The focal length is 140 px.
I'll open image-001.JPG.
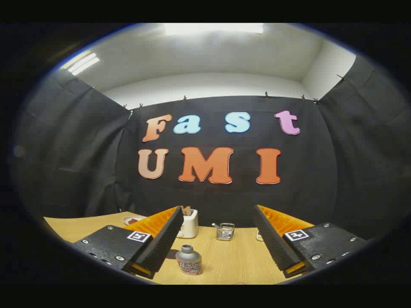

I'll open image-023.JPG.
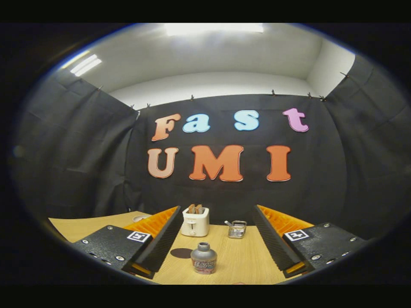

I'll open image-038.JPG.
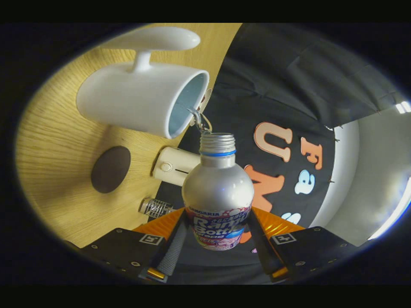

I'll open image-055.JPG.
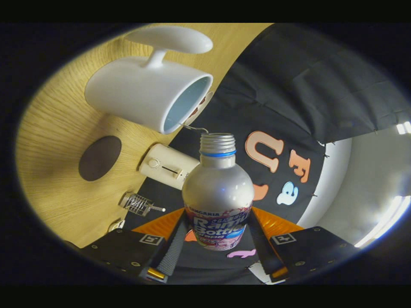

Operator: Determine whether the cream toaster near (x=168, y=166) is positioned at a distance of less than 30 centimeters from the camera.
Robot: no
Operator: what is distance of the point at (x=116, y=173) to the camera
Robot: roughly 26.9 centimeters
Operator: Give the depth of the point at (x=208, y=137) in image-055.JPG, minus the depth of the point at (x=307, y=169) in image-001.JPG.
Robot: -63.5 centimeters
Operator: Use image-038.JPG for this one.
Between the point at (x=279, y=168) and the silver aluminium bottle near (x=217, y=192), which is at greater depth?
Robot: the point at (x=279, y=168)
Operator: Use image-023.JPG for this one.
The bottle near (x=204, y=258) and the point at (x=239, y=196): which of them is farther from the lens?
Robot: the point at (x=239, y=196)
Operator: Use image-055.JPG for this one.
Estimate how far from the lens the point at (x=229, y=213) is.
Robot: roughly 10.0 centimeters
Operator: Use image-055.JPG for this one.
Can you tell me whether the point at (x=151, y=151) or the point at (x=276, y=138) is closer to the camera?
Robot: the point at (x=151, y=151)
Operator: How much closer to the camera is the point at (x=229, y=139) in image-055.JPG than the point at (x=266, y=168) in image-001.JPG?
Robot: 69.3 centimeters
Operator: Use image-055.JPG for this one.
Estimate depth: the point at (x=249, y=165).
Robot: roughly 71.0 centimeters
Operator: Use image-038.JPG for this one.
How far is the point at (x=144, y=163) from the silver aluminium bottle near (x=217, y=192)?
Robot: roughly 27.7 centimeters
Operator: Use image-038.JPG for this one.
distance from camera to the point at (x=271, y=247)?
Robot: roughly 6.2 centimeters
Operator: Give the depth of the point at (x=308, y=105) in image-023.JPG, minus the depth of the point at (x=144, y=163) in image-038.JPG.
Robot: 48.8 centimeters
